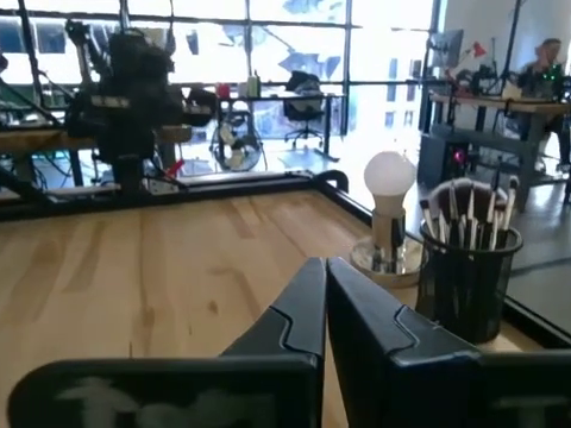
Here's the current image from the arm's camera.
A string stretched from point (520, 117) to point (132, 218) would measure 3.5 m.
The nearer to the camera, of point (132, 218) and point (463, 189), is point (463, 189).
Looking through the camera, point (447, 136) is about 3.5 m away.
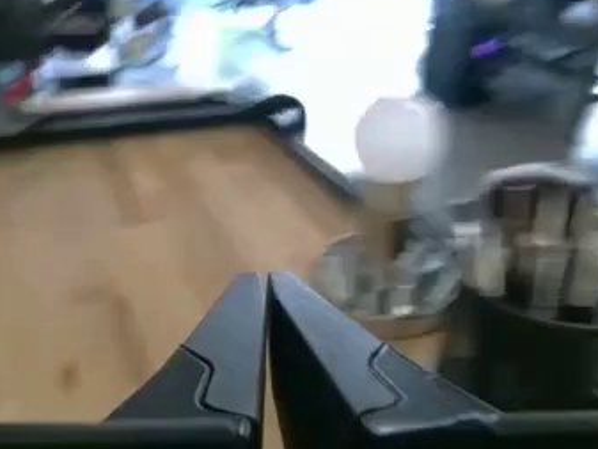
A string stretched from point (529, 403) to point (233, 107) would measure 0.5 m.
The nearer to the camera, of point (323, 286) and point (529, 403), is point (529, 403).
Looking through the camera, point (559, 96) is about 3.5 m away.
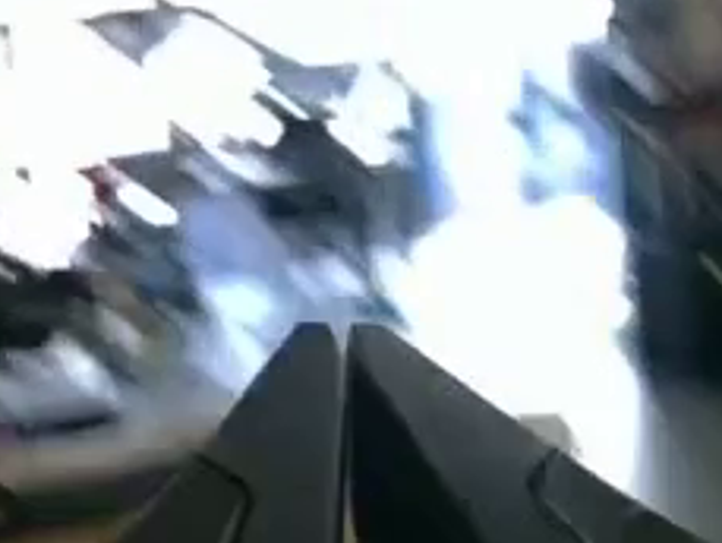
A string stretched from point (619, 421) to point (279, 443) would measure 3.3 m.
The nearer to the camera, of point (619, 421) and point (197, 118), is point (619, 421).
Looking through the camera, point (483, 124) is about 4.1 m away.
